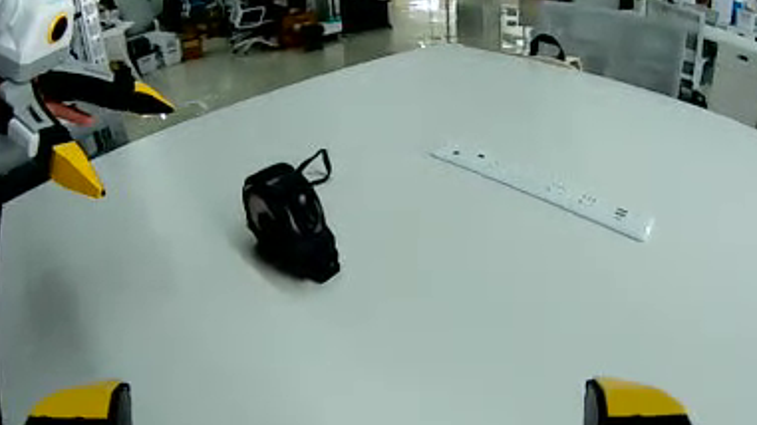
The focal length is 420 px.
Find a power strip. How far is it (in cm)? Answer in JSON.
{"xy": [620, 219], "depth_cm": 39.9}
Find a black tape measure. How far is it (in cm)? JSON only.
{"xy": [281, 199], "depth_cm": 34.5}
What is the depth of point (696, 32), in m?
1.973
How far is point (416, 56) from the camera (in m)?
1.050
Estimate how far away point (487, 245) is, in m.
0.387
